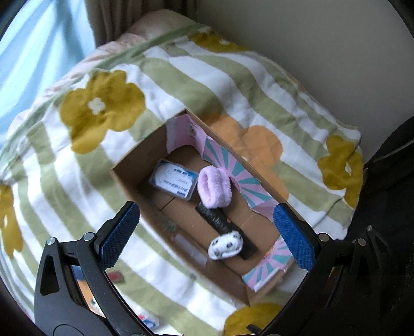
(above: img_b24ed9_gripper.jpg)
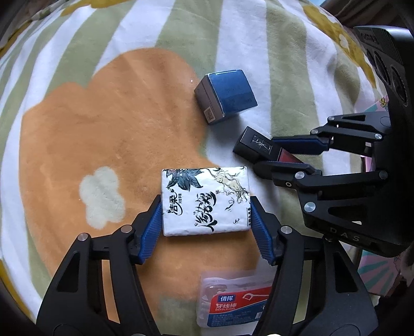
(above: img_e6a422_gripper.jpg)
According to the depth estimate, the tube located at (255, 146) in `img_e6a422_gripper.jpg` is 0.12 m from the camera.
